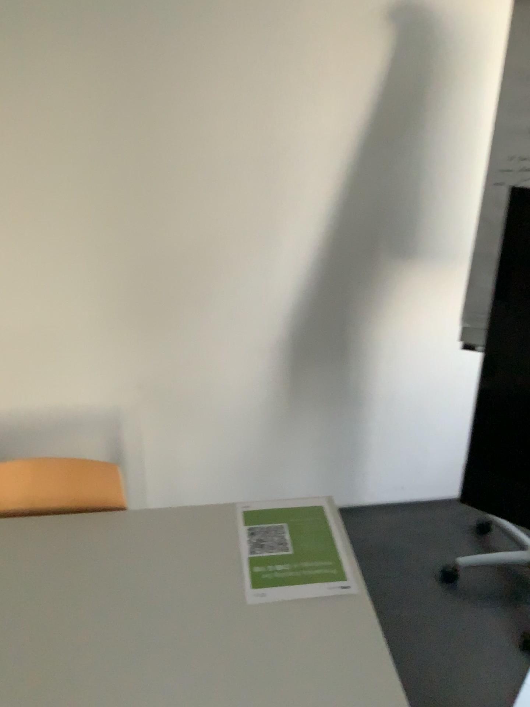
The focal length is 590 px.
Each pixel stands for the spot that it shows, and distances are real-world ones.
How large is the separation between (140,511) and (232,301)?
938 mm

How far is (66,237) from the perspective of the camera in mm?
1927

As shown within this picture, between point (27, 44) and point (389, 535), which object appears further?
point (389, 535)

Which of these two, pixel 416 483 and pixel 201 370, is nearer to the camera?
pixel 201 370

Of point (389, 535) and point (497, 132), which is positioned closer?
point (497, 132)

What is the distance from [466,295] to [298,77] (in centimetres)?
86

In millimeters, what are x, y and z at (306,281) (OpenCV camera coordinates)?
(152, -230, 2123)

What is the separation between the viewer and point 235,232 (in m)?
2.01

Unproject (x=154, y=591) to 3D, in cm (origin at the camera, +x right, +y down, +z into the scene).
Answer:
(-20, 46, 110)

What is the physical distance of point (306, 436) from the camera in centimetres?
236

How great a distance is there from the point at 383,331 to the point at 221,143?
2.98 feet

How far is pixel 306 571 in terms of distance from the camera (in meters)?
1.15

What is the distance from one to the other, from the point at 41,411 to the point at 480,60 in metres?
1.93

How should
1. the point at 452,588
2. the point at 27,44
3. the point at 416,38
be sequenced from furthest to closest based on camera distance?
the point at 452,588 → the point at 416,38 → the point at 27,44

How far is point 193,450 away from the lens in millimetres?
2291

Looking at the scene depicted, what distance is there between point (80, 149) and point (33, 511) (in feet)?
3.59

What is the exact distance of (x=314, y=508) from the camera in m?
1.34

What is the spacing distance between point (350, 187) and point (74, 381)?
1181mm

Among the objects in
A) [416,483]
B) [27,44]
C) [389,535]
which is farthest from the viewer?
[416,483]

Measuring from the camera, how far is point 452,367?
7.77 feet

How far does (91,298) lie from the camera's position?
2.01 metres

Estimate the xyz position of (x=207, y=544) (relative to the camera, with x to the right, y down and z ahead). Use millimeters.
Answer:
(-118, 411, 1229)

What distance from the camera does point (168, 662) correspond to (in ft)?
3.14
